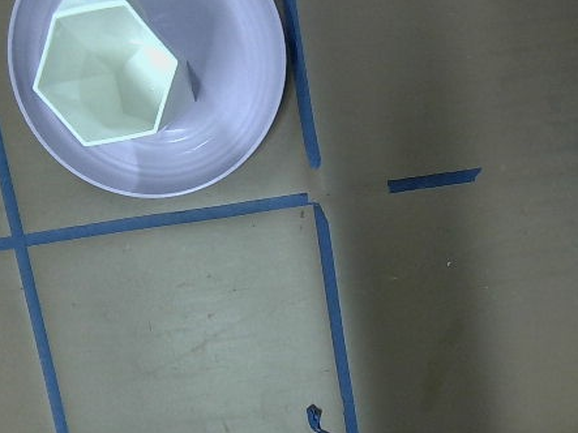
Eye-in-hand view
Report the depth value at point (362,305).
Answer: 49.0 cm
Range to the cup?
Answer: 45.3 cm
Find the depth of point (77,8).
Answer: 36.4 cm
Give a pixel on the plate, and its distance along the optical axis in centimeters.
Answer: (227,71), 46.5 cm
